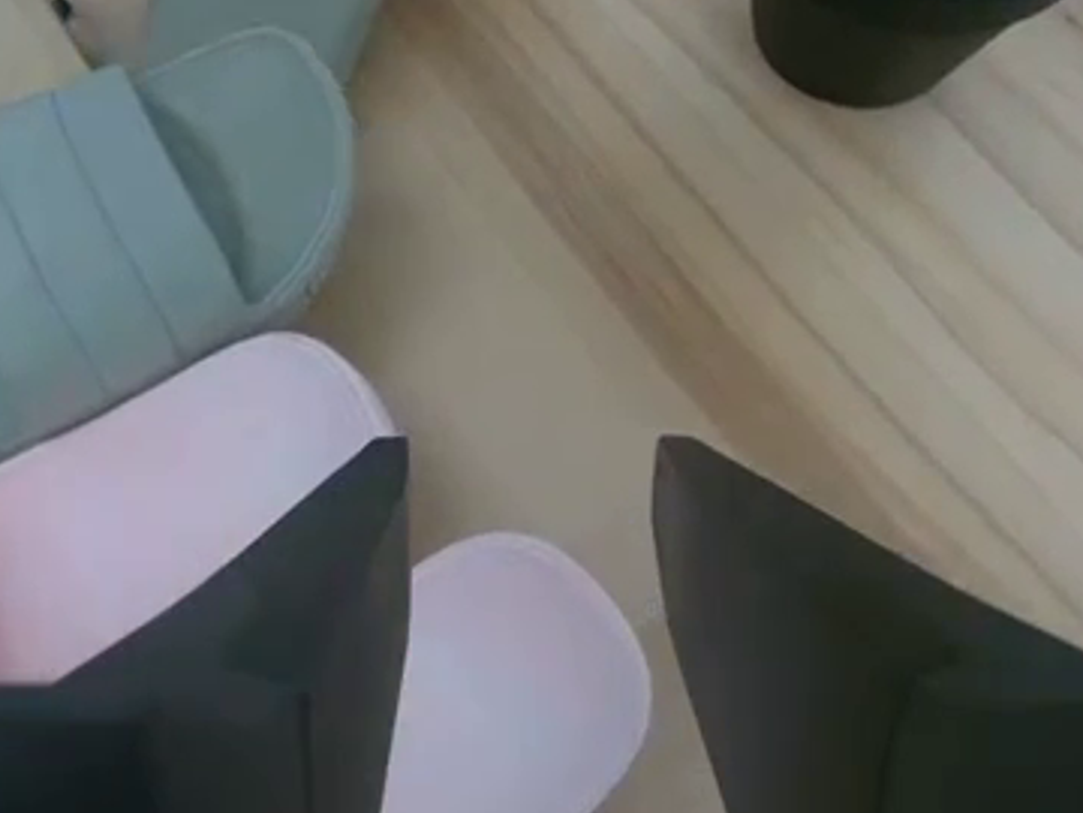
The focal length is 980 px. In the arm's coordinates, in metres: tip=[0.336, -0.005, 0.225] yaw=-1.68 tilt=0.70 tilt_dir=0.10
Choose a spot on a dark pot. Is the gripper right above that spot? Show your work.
Dark pot: pixel (864, 40)
Spot straight below the gripper: (608, 579)
Error right in the picture: about 0.093 m
Error up in the picture: about 0.165 m
Picture right, in the arm's axes = (cos(yaw), sin(yaw)) = (cos(-1.68), sin(-1.68)) = (-0.109, -0.994)
Picture up, in the arm's axes = (-sin(yaw), cos(yaw)) = (0.994, -0.109)
Move = error right * picture right + error up * picture up = 0.093 * (-0.109, -0.994) + 0.165 * (0.994, -0.109) = (0.154, -0.110) m
Goal = tip + move = (0.336, -0.005) + (0.154, -0.110) = (0.490, -0.115) m
Distance to move = sqrt(0.154^2 + (-0.110)^2) = 0.189 m
Lined up (within 0.02 m)? 0.189 >= 0.02, so no
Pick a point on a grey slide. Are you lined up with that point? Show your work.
Grey slide: pixel (121, 236)
Spot straight below the gripper: (608, 579)
Error right in the picture: about -0.136 m
Error up in the picture: about 0.094 m
Picture right, in the arm's axes = (cos(yaw), sin(yaw)) = (cos(-1.68), sin(-1.68)) = (-0.109, -0.994)
Picture up, in the arm's axes = (-sin(yaw), cos(yaw)) = (0.994, -0.109)
Move = error right * picture right + error up * picture up = -0.136 * (-0.109, -0.994) + 0.094 * (0.994, -0.109) = (0.108, 0.125) m
Goal = tip + move = (0.336, -0.005) + (0.108, 0.125) = (0.444, 0.120) m
Distance to move = sqrt(0.108^2 + 0.125^2) = 0.165 m
Lined up (within 0.02 m)? 0.165 >= 0.02, so no
